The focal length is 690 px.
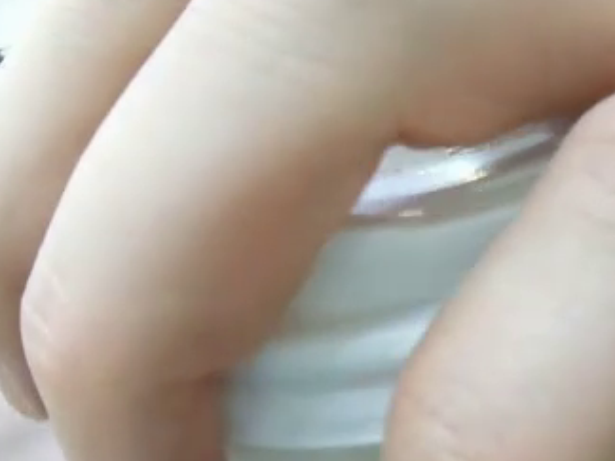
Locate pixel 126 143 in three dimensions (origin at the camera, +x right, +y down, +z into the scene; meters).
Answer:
(-0.017, -0.008, 0.061)

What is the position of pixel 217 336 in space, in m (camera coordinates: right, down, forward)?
(-0.008, 0.010, 0.063)

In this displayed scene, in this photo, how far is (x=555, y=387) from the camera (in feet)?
0.163

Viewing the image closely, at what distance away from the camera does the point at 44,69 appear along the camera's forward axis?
7.3 cm

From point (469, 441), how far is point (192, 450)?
32 mm

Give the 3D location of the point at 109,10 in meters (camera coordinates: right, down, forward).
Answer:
(-0.022, -0.024, 0.072)

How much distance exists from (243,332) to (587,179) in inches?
1.34

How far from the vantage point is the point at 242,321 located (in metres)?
0.064

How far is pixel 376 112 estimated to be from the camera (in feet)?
0.197

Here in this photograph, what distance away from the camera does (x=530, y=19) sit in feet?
0.195

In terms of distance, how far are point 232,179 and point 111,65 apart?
25 millimetres

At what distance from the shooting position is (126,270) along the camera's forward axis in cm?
5.9

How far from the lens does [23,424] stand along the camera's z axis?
0.506 metres

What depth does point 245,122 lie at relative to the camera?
0.058 m

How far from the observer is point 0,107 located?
0.245 ft

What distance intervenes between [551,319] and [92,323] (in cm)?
3.9

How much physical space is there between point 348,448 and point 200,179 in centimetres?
3.3
